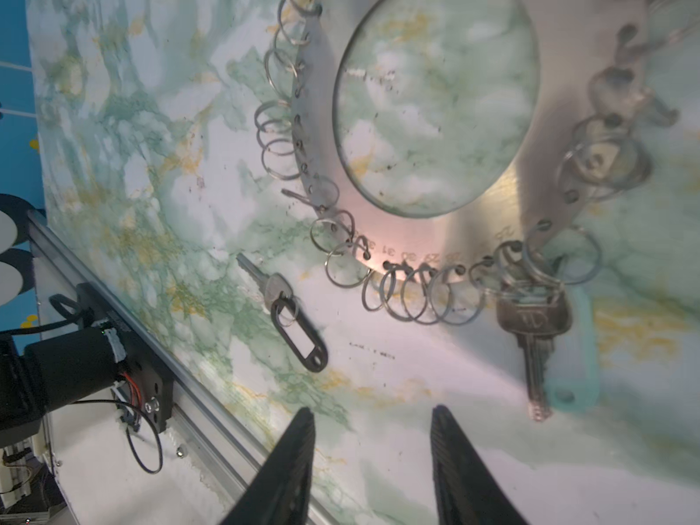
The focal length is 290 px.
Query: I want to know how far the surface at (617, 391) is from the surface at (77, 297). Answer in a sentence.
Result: It's about 50.9cm.
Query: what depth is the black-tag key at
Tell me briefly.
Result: Around 18.6cm.
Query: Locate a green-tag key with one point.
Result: (535, 317)
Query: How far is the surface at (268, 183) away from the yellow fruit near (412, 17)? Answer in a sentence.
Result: This image doesn't seem to have a yellow fruit in it.
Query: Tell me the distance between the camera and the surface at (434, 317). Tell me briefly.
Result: Maybe 13.1cm.
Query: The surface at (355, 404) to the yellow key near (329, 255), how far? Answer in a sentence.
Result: I can't find the yellow key in this picture.
